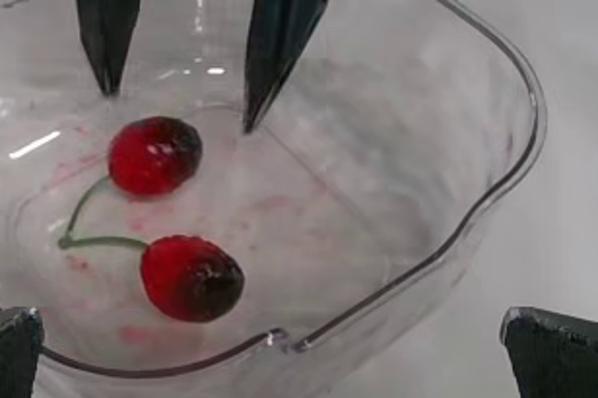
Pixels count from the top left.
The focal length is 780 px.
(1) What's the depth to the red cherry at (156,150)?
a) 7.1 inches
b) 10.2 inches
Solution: b
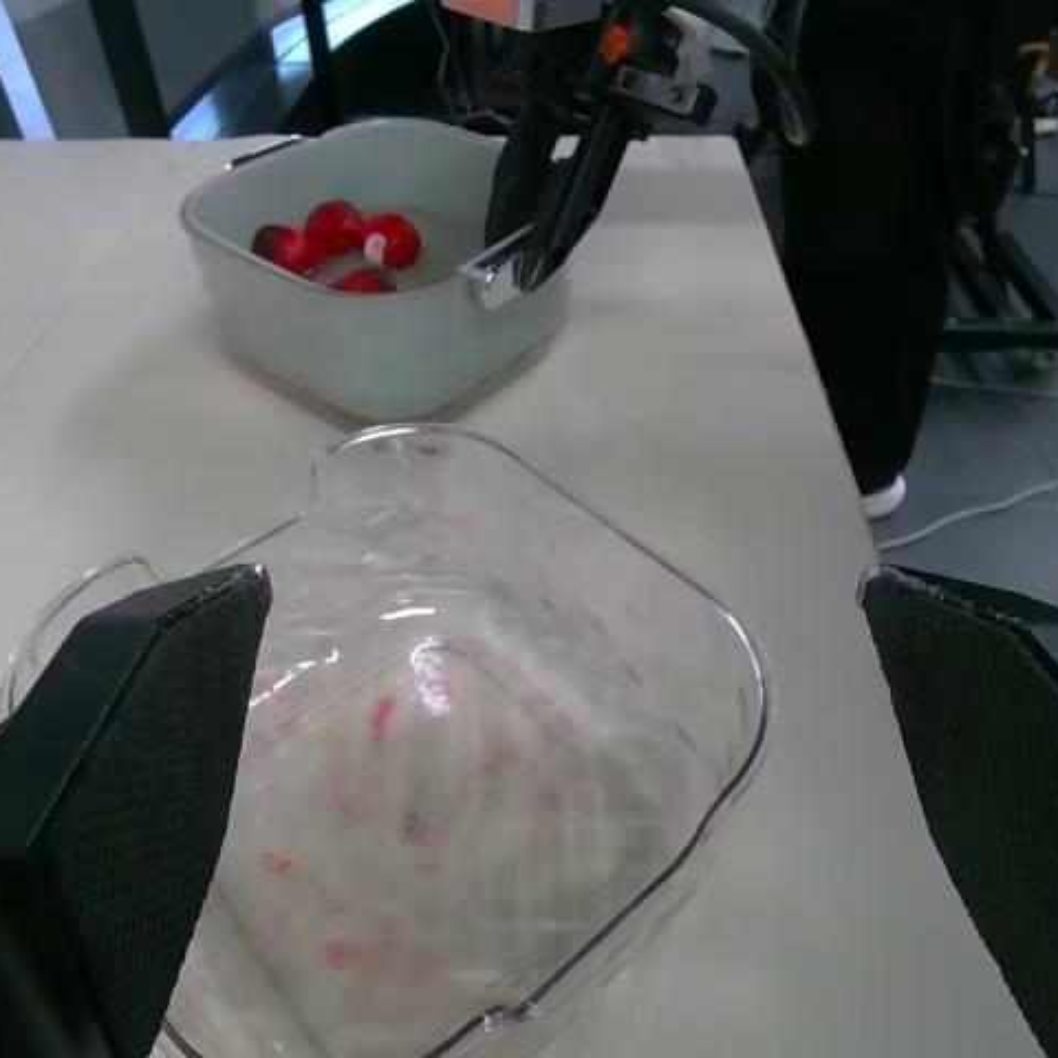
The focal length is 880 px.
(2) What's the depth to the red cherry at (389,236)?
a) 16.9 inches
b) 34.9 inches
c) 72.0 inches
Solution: a
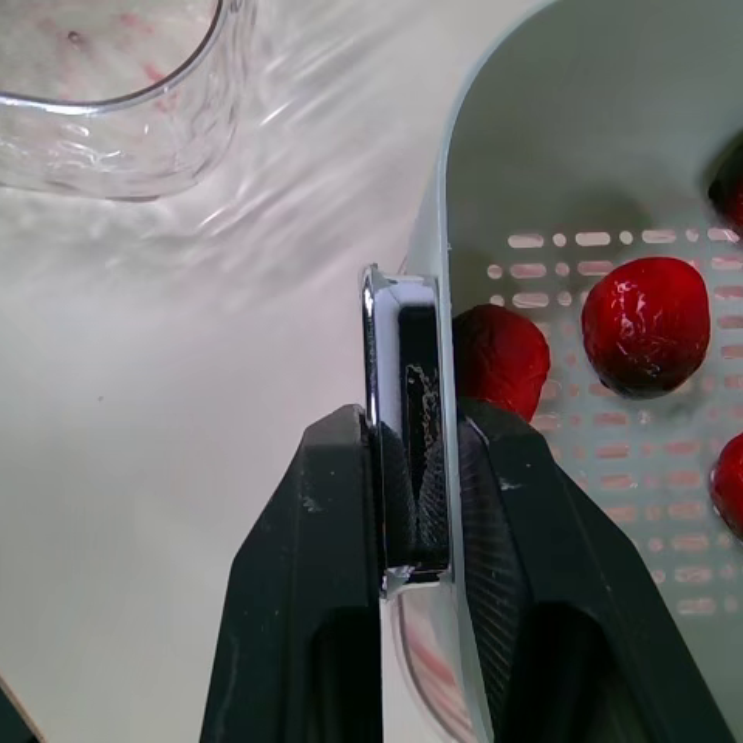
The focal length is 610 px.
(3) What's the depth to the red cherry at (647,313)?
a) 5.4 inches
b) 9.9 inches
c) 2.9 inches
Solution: a
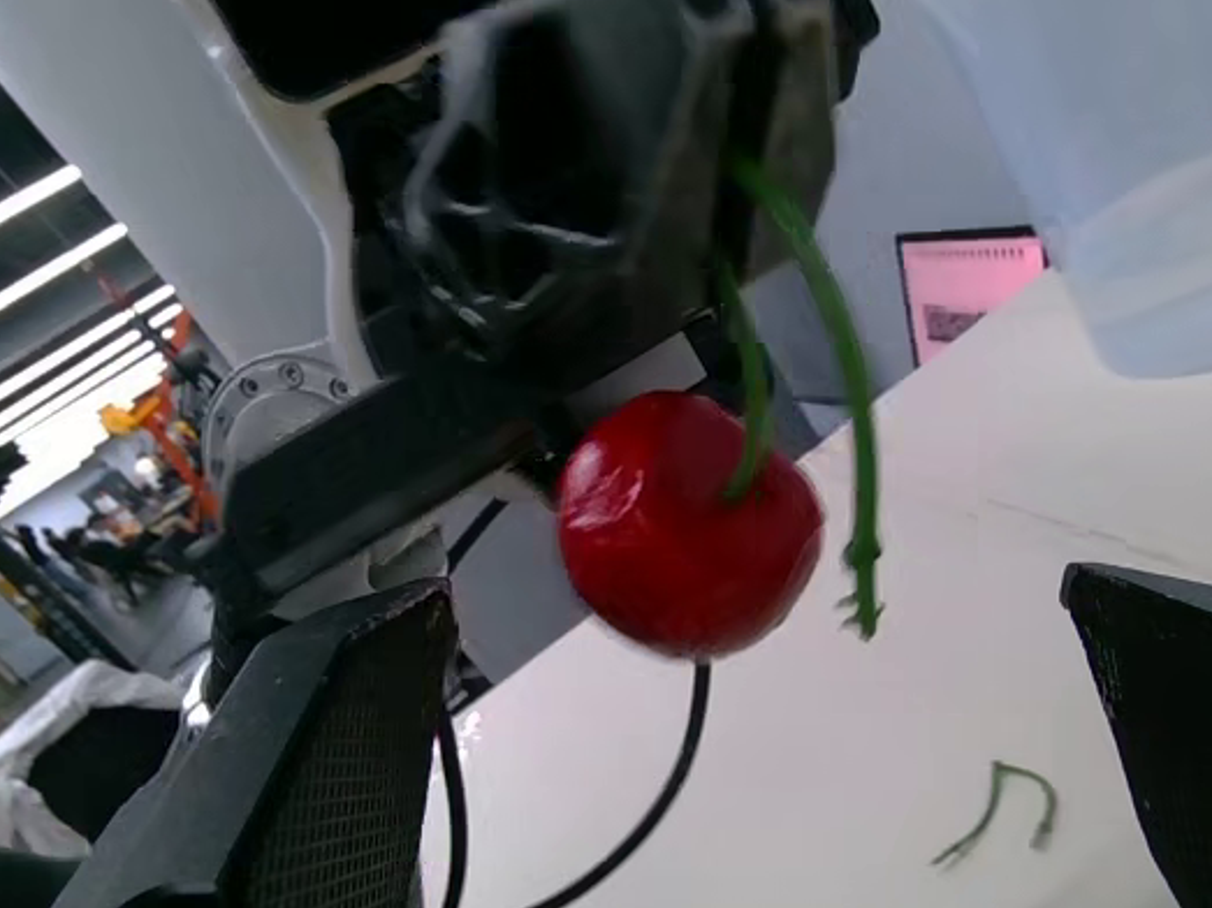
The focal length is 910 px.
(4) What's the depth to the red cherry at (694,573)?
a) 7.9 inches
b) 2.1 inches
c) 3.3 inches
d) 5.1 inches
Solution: c
